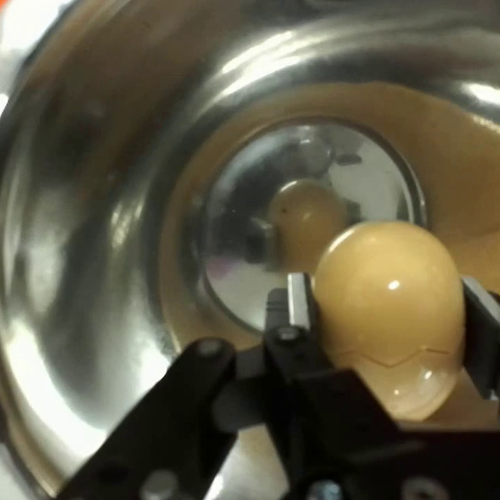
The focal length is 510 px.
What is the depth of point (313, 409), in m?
0.094
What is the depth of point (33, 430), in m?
0.130
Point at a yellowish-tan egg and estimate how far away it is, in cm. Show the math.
Pixel: (395, 305)
Edges: (326, 338), (464, 305)
Size in pixels = sqrt((464 - 326)^2 + (338 - 305)^2) = 142 px
True size ≈ 4.1 cm
Depth = focal length * true size / size in pixels = 510 * 4.1 / 142 = 14.7 cm
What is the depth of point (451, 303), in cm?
14.2
